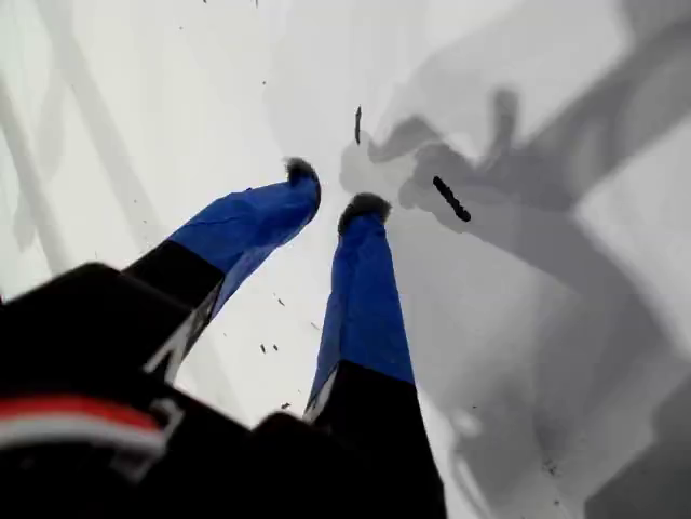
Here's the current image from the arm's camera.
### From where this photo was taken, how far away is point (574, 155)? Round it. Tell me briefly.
Point (574, 155) sits about 13 cm away.

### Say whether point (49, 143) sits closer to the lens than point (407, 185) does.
no

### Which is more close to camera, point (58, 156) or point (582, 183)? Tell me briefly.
It's point (582, 183).

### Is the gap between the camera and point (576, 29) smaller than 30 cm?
yes

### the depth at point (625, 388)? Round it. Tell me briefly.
14 cm or so.

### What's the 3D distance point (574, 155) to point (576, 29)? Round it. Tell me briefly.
I get 3 cm.

